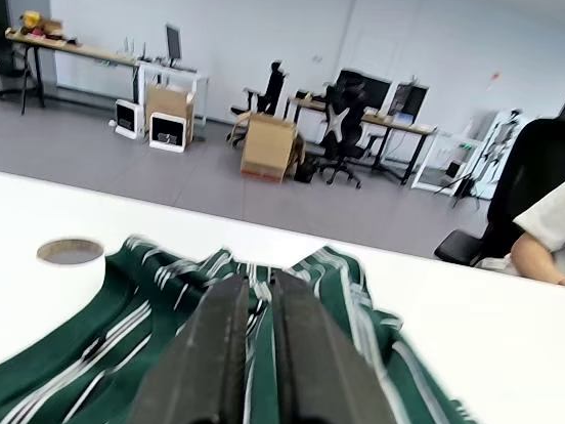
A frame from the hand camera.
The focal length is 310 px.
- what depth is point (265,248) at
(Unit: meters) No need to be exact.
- 0.36 meters
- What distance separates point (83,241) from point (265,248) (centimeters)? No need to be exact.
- 18 centimeters
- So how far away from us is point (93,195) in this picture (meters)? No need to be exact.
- 0.37 meters
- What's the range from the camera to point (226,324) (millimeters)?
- 67 millimeters
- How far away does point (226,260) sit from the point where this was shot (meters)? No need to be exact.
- 0.27 meters
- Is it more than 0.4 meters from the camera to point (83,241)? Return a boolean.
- false
